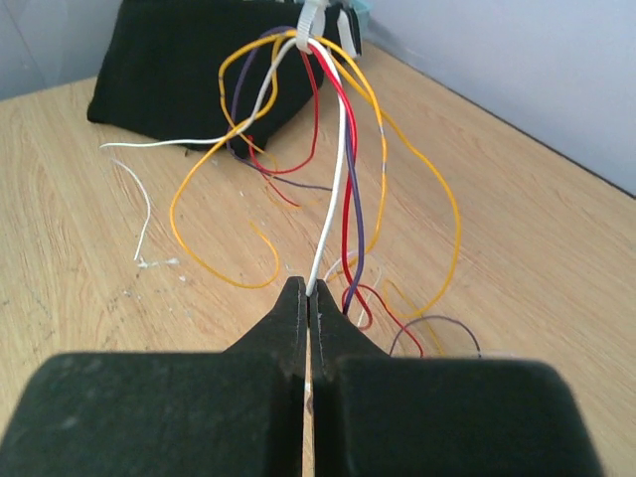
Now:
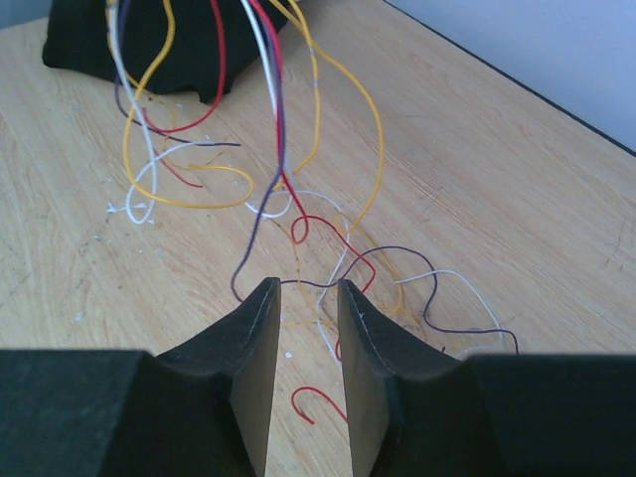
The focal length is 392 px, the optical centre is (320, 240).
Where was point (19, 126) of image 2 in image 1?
[59, 178]
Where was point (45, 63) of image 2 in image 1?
[88, 118]
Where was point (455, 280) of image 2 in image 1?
[501, 353]
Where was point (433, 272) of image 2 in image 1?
[477, 344]
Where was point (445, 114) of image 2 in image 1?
[479, 178]
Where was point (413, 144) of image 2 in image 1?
[449, 207]
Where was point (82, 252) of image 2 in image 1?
[111, 309]
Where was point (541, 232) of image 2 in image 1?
[588, 302]
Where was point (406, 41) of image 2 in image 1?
[437, 105]
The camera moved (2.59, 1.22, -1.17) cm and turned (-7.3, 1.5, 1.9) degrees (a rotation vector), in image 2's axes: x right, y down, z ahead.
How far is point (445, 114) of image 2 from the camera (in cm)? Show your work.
Match in image 1: (479, 178)
Lens distortion: small
With the camera's turn undone = (479, 178) rotated by (7.3, -1.5, -1.9) degrees = (469, 121)
Disparity in x = 469 - 445 = 24 px
Pixels from centre = 469 - 320 = 149 px
Depth = (focal length · move right - pixels from centre · move ahead) / disparity = (392 · 2.59 - 149 · (-1.17)) / 24 = (1015.28 - (-174.33)) / 24 = 1189.61 / 24 = 49.6 cm
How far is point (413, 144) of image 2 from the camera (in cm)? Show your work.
Match in image 1: (449, 207)
Lens distortion: small
With the camera's turn undone = (449, 207) rotated by (7.3, -1.5, -1.9) degrees = (438, 152)
Disparity in x = 438 - 413 = 25 px
Pixels from centre = 438 - 320 = 118 px
Depth = (focal length · move right - pixels from centre · move ahead) / disparity = (392 · 2.59 - 118 · (-1.17)) / 25 = (1015.28 - (-138.06)) / 25 = 1153.34 / 25 = 46.1 cm
